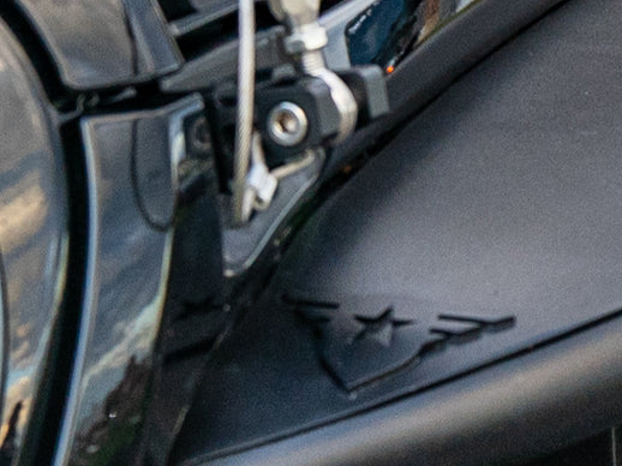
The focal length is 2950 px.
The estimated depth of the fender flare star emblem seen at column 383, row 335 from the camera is 177.9cm.
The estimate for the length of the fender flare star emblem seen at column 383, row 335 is 12.0cm.
